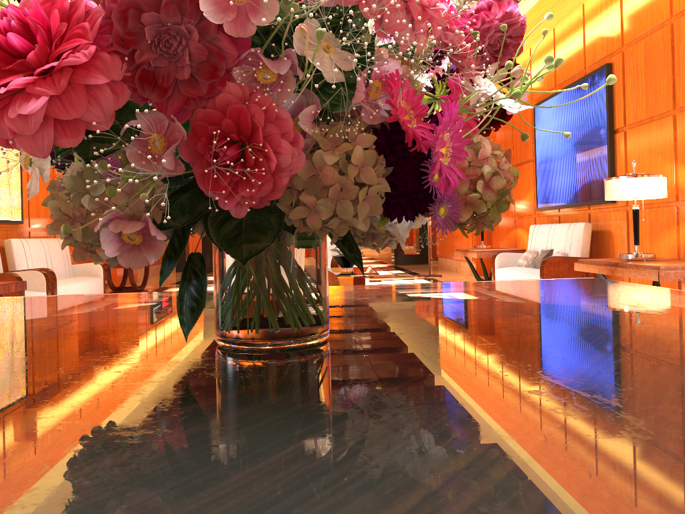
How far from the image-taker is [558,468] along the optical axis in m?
0.32

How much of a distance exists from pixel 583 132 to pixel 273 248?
6.87 meters

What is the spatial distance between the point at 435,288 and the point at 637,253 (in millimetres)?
3943

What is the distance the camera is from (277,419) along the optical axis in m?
0.42

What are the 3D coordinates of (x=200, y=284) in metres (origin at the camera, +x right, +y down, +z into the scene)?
(-0.15, 0.05, 0.63)

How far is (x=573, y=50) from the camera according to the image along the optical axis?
7024mm

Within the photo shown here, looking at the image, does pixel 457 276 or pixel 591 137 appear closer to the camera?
pixel 591 137

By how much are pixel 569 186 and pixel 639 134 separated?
1479 mm

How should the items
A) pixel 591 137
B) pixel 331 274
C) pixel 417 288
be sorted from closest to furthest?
pixel 417 288 < pixel 331 274 < pixel 591 137

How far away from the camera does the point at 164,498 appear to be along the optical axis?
0.98 feet

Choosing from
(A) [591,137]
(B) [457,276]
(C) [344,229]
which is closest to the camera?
(C) [344,229]

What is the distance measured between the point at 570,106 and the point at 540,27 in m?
1.63

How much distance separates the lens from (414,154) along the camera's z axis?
23.8 inches

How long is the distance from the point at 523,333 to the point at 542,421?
355 mm

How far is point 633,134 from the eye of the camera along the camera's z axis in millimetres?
5807

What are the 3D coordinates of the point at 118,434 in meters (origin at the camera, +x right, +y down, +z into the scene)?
(-0.15, 0.14, 0.40)

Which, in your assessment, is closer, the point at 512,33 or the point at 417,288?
the point at 512,33

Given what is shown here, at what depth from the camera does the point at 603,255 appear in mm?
6445

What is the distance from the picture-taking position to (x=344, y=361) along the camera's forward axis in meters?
0.61

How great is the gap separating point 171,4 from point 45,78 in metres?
0.12

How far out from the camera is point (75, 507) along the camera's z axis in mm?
291

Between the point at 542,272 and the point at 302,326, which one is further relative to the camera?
the point at 542,272

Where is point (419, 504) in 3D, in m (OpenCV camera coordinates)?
(0.04, 0.13, 0.28)
